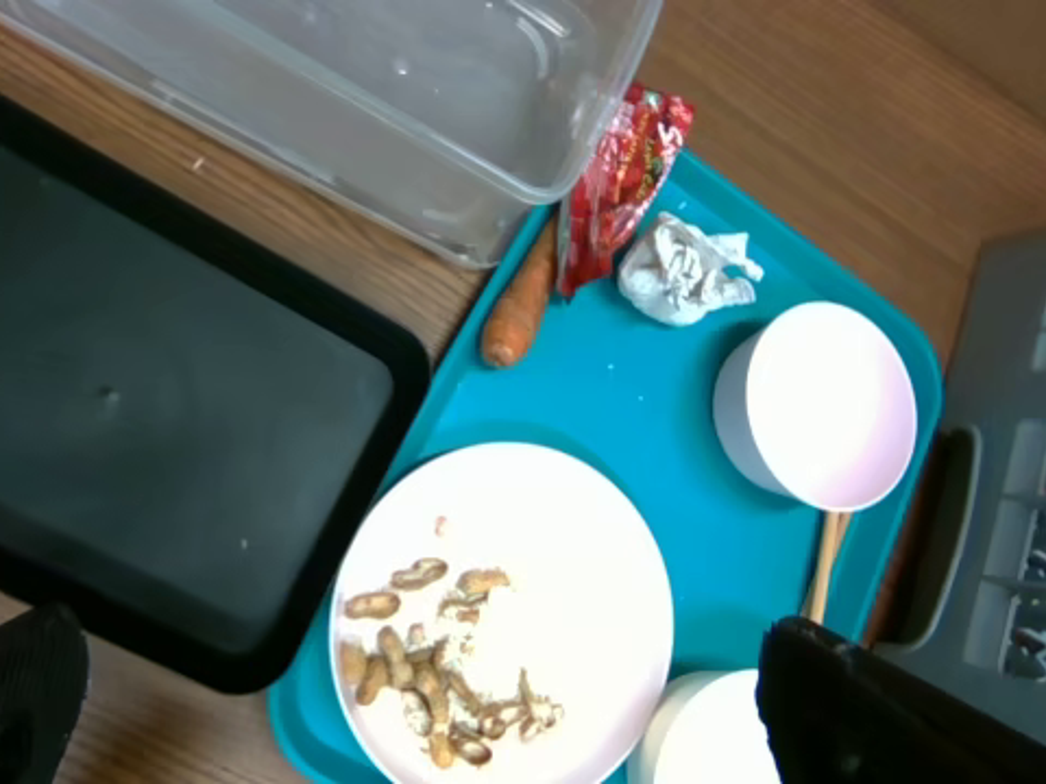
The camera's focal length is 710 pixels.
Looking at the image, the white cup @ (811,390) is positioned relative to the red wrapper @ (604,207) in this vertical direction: down.
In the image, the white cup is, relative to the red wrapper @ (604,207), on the right.
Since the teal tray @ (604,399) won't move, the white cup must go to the left in the image to meet it.
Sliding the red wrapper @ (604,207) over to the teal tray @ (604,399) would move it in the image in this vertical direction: down.
